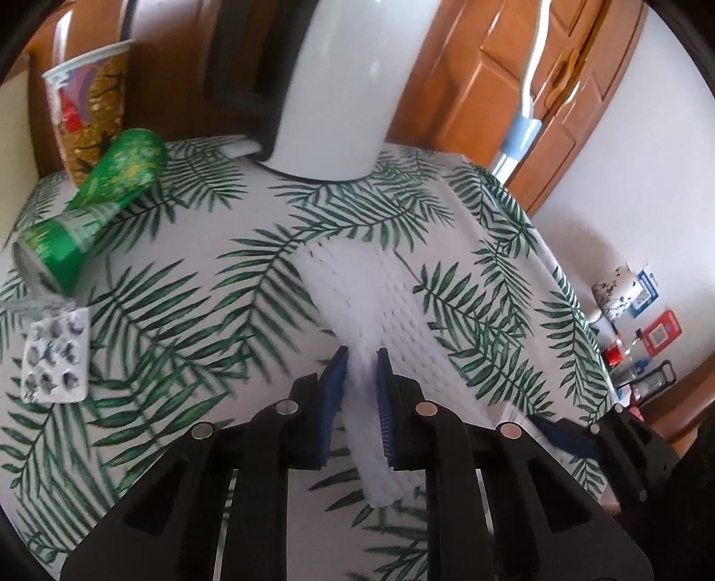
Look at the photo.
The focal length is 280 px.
### If I'm looking through this camera, how far away is the counter near (187, 286)? [cm]
approximately 13.3 cm

### Find the depth of pixel (198, 265). [cm]
approximately 14.3 cm

### i need the depth for pixel (445, 237)
[cm]
approximately 23.5 cm

### Compute the depth of pixel (415, 214) in camera coordinates. [cm]
approximately 24.5 cm

### What's the depth of pixel (522, 301) in this frame? [cm]
approximately 21.8 cm

### Answer this for the image: pixel (139, 414) closer to the camera than pixel (287, 112)?
yes

### distance from camera to pixel (222, 270)? [cm]
approximately 14.7 cm

